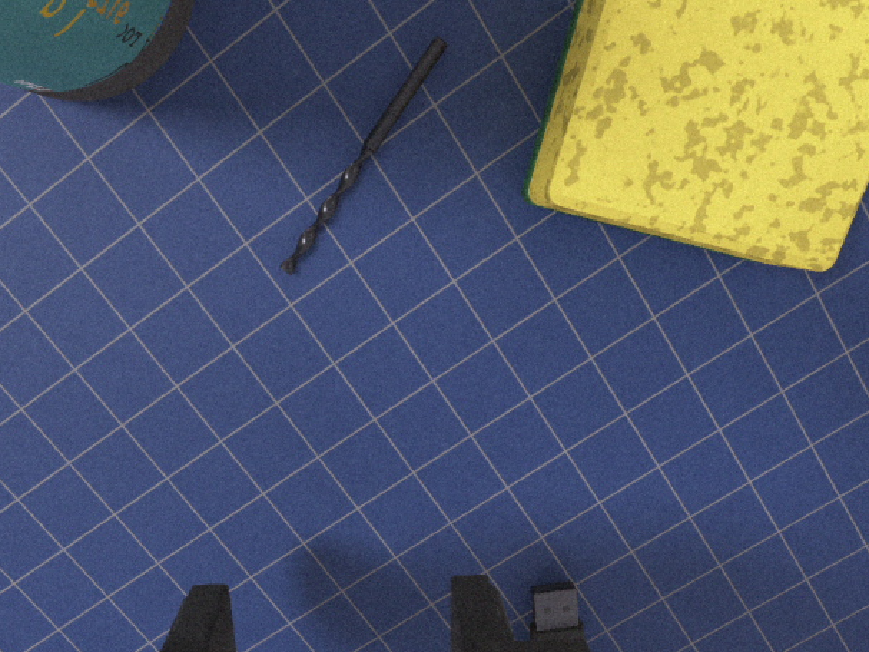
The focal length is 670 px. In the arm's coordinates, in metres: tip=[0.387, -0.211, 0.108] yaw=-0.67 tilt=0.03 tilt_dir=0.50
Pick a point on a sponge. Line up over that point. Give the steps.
Sponge: at (717, 122)
Going straight down, the gripper lands at: (345, 551)
Error right in the picture ≈ 0.079 m
Error up in the picture ≈ 0.107 m
Picture right, in the arm's axes = (cos(yaw), sin(yaw)) = (cos(-0.67), sin(-0.67)) = (0.784, -0.621)
Picture up, in the arm's axes = (-sin(yaw), cos(yaw)) = (0.621, 0.784)
Move = error right × picture right + error up × picture up = 0.079 × (0.784, -0.621) + 0.107 × (0.621, 0.784) = (0.128, 0.035) m
Goal = tip + move = (0.387, -0.211) + (0.128, 0.035) = (0.515, -0.176) m
Distance to move = √(0.128² + 0.035²) = 0.133 m
Lined up before the move (within 0.02 m)? 0.133 ≥ 0.02, so no
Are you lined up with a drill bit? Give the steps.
Drill bit: at (370, 146)
Going straight down, the gripper lands at: (345, 551)
Error right in the picture ≈ 0.010 m
Error up in the picture ≈ 0.106 m
Picture right, in the arm's axes = (cos(yaw), sin(yaw)) = (cos(-0.67), sin(-0.67)) = (0.784, -0.621)
Picture up, in the arm's axes = (-sin(yaw), cos(yaw)) = (0.621, 0.784)
Move = error right × picture right + error up × picture up = 0.010 × (0.784, -0.621) + 0.106 × (0.621, 0.784) = (0.074, 0.077) m
Goal = tip + move = (0.387, -0.211) + (0.074, 0.077) = (0.461, -0.134) m
Distance to move = √(0.074² + 0.077²) = 0.107 m
Lined up (within 0.02 m)? 0.107 ≥ 0.02, so no
